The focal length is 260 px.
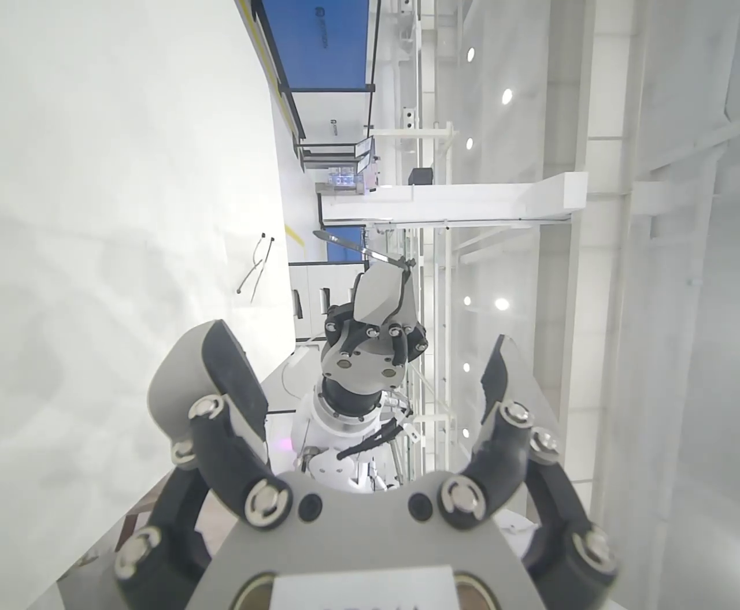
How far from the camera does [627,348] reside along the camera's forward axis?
2636 mm

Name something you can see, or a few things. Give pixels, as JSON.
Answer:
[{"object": "zip tie", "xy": [365, 248]}]

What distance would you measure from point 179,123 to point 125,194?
0.115 meters

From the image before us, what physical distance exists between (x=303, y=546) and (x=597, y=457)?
4241 millimetres

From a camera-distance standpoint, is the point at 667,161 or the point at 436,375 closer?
the point at 667,161

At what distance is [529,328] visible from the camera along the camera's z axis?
10.647 feet

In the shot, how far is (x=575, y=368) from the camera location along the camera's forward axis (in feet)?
9.137

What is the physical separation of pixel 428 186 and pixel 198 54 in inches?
123.95

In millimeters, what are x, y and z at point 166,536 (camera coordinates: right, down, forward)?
(-48, 55, 63)

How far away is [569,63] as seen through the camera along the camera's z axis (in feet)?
9.291

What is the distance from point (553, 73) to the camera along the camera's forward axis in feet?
9.393

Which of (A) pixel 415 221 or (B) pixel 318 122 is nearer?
(B) pixel 318 122

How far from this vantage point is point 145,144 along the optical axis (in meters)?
0.205

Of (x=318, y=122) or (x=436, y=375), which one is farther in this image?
(x=436, y=375)

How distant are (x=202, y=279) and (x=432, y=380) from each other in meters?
4.907

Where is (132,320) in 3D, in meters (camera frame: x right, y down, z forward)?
(-0.167, 0.008, 0.186)

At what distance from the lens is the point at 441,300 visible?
14.626 ft

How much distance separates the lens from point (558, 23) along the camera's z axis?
109.37 inches
